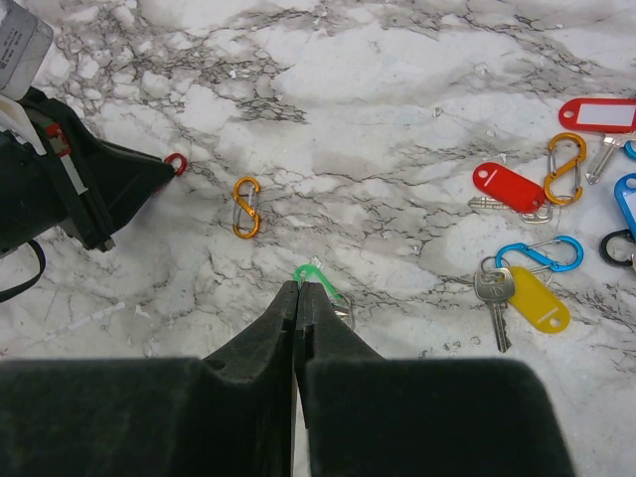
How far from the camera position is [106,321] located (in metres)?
0.334

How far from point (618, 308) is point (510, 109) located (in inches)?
5.82

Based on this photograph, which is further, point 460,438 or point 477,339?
point 477,339

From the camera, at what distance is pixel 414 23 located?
0.311m

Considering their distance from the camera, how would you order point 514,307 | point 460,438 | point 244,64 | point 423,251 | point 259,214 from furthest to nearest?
1. point 244,64
2. point 259,214
3. point 423,251
4. point 514,307
5. point 460,438

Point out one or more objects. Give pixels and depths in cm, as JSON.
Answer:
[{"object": "green-tagged key", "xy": [314, 270], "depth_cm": 29.1}, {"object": "blue clip", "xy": [542, 255], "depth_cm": 24.7}, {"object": "labelled red tag", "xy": [601, 114], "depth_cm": 25.4}]

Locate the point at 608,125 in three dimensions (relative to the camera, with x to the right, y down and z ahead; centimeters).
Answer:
(18.8, -7.5, 25.1)

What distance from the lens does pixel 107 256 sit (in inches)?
13.68

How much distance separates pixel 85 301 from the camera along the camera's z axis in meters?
0.344

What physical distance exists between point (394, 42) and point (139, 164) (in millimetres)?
224

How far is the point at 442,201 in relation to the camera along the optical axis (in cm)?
27.7

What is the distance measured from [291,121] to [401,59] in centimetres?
10.0

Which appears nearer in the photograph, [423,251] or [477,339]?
[477,339]

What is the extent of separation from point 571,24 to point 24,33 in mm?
342

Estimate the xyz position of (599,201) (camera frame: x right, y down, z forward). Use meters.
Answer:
(0.180, -0.025, 0.249)

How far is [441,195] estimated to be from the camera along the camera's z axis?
27.8 cm

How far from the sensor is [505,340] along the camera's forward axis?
9.69 inches

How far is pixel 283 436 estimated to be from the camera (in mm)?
66
